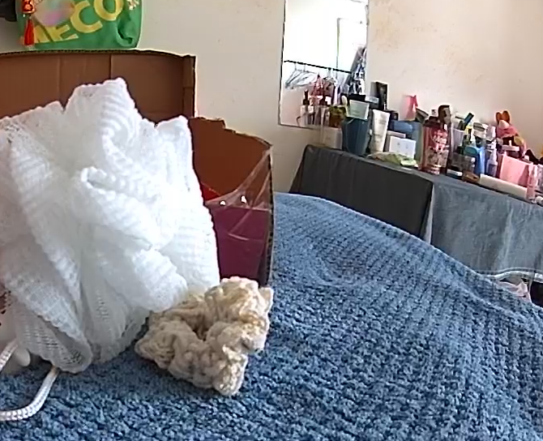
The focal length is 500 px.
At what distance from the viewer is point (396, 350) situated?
0.643 feet

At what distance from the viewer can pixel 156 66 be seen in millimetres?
453

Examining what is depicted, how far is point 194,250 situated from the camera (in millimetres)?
166

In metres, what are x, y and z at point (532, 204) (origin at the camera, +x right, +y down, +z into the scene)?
(0.691, -0.086, 1.191)

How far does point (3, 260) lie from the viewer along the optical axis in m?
0.14

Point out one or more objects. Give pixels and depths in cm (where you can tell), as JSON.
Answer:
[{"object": "cream crocheted scrunchie", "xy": [208, 337], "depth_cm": 15.1}, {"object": "cluttered dresser", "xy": [476, 183]}, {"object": "box", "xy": [14, 110]}, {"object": "white mesh bath puff", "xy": [87, 224]}]

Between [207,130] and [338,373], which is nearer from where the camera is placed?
[338,373]

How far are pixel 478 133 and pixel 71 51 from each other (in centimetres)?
154.2

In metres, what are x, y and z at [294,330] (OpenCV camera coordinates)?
(0.010, 0.045, 0.204)

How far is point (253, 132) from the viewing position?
154.9 centimetres

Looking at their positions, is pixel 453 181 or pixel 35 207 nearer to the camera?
pixel 35 207

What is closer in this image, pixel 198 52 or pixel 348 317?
pixel 348 317

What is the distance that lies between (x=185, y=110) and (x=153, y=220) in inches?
12.91

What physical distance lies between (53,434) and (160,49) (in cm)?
143.0

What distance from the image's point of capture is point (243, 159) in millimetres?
279

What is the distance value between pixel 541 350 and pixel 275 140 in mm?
1399

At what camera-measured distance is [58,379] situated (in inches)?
5.48

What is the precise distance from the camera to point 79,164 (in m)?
0.15
